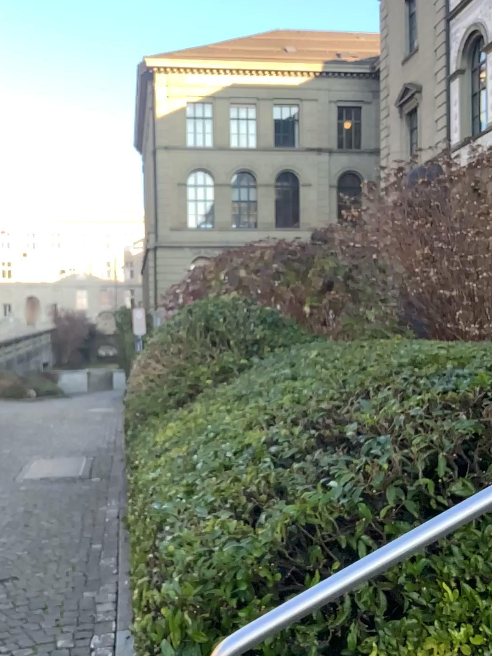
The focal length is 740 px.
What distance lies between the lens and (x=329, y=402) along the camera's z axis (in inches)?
148

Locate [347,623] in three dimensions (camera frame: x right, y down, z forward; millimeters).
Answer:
(336, 988, 2452)

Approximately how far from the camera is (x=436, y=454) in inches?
102

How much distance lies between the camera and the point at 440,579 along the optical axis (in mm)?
2442

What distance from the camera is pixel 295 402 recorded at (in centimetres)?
407

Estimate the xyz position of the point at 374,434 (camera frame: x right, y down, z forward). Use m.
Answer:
(0.51, 0.42, 2.94)

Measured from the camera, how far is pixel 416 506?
2.43 meters

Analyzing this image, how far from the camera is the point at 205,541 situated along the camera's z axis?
2.66 m

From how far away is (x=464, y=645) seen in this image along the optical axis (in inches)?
96.3

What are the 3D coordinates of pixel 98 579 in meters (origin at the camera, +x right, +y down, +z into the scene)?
(-0.98, 1.68, 4.86)

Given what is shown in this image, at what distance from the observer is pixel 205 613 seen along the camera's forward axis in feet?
8.03

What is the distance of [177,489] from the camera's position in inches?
140

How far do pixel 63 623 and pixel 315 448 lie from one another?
206 cm
